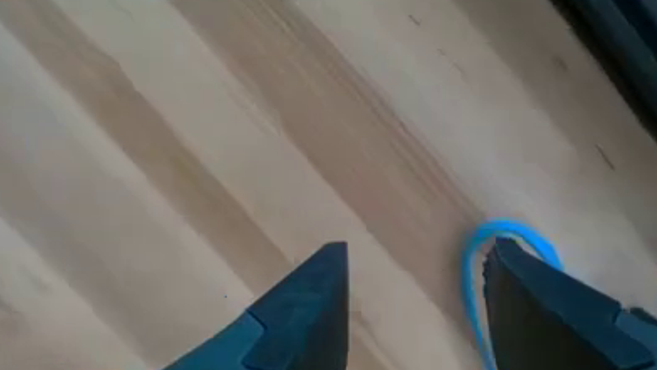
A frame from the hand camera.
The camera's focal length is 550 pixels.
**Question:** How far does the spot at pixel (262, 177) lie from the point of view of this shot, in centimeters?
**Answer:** 18.3

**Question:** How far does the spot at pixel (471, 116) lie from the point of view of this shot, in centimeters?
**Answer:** 18.0

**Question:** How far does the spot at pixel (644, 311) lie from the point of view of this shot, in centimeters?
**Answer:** 18.7

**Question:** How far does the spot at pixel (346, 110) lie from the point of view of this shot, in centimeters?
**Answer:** 18.0

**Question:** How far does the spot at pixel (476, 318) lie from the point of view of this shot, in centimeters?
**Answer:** 19.0

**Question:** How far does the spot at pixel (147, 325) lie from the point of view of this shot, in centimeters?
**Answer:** 19.0

